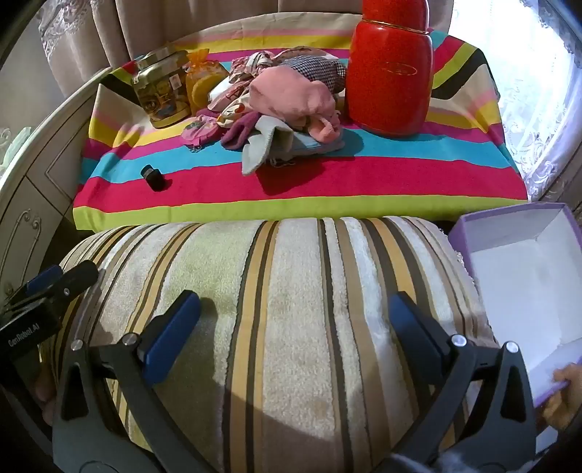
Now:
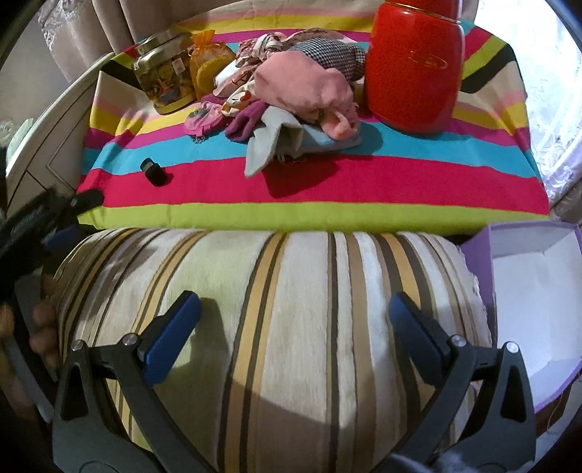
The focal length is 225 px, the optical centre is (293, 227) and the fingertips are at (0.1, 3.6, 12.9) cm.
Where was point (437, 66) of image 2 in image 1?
[409, 74]
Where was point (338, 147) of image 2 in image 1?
[323, 150]
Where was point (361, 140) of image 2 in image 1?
[344, 144]
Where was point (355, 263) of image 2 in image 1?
[345, 247]
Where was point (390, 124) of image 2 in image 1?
[369, 129]
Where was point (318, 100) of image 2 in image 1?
[305, 107]
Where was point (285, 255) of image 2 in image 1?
[277, 241]
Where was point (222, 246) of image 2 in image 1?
[216, 236]
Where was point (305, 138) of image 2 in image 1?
[295, 141]
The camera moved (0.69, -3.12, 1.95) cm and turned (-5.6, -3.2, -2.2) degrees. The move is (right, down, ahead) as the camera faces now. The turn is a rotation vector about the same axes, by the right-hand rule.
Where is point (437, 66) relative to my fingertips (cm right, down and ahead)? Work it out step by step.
In image 1: (409, 74)
Lens distortion: too large to triangulate
Estimated depth ≈ 15.6 cm
Right of the camera ≈ 15.3 cm
Down from the camera ≈ -17.2 cm
Offset = (right, down, depth) − fingertips = (15.3, -17.2, 15.6) − (0.1, 3.6, 12.9) = (15.2, -20.8, 2.7) cm
Would the fingertips close on that exact spot? no
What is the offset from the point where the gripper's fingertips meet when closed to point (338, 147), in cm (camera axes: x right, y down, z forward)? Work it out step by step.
In image 1: (323, 150)
Lens distortion: small
Without the rotation = (323, 150) rotated by (5.6, 3.2, 2.2) degrees = (341, 125)
Disparity in y = 125 − 147 = -22 px
Pixels from centre = 125 − 227 = -102 px
Depth = (focal length × move down − pixels from centre × move ahead) / disparity = (225 × (-3.12) − (-102) × 1.95) / (-22) = (-702 − (-198.9)) / (-22) = -503.1 / (-22) = 22.9 cm
Right of the camera ≈ 4.8 cm
Down from the camera ≈ -8.7 cm
Offset = (right, down, depth) − fingertips = (4.8, -8.7, 22.9) − (0.1, 3.6, 12.9) = (4.7, -12.3, 10.0) cm
Would the fingertips close on that exact spot? no
